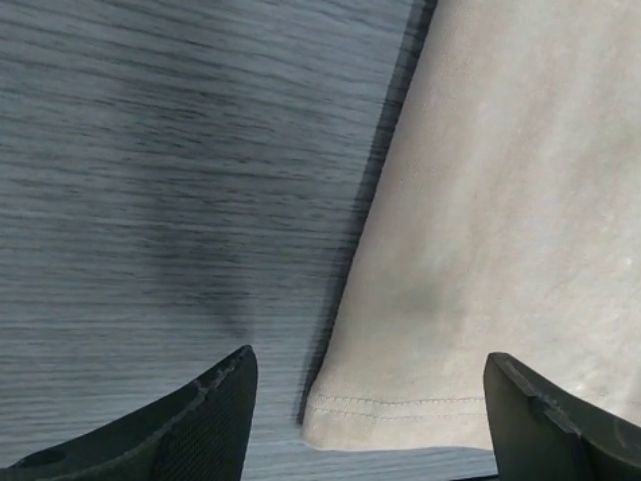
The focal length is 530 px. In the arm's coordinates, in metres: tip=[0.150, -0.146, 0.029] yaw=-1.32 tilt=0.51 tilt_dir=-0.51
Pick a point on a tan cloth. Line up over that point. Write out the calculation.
Tan cloth: pixel (593, 212)
Spot straight below the gripper: (354, 329)
Offset right in the image: about 0.086 m
Offset up in the image: about 0.028 m
Image right, in the arm's axes = (cos(yaw), sin(yaw)) = (cos(-1.32), sin(-1.32)) = (0.248, -0.969)
Image up, in the arm's axes = (-sin(yaw), cos(yaw)) = (0.969, 0.248)
Move = offset right * image right + offset up * image up = 0.086 * (0.248, -0.969) + 0.028 * (0.969, 0.248) = (0.048, -0.076) m
Goal = tip + move = (0.150, -0.146) + (0.048, -0.076) = (0.198, -0.222) m
Distance to move = sqrt(0.048^2 + (-0.076)^2) = 0.090 m
Lined up before the move (within 0.02 m)? 0.090 >= 0.02, so no
